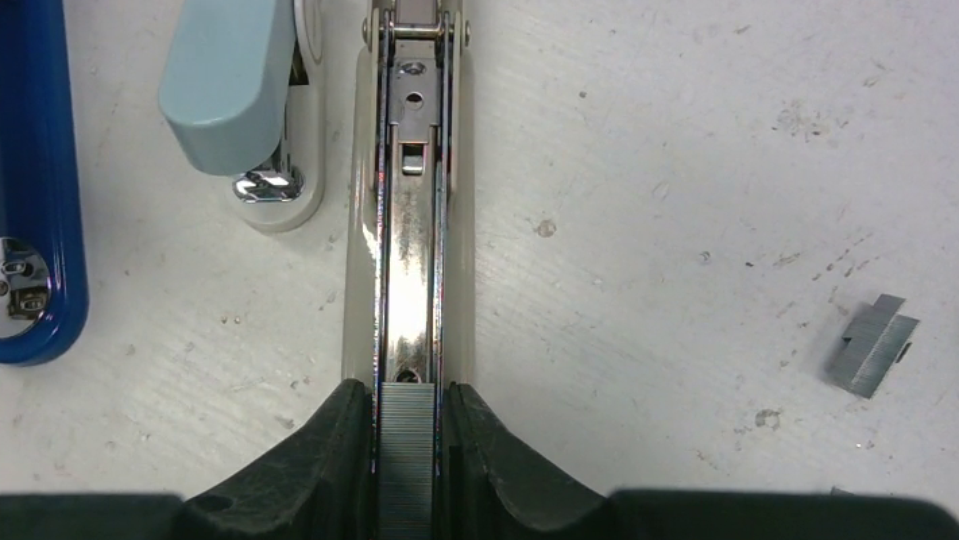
The maximum extent of the small grey scrap located at (877, 336) is roughly 0.026 m.
The distance between the camera and the small grey scrap located at (877, 336) comes out to 0.146 m.
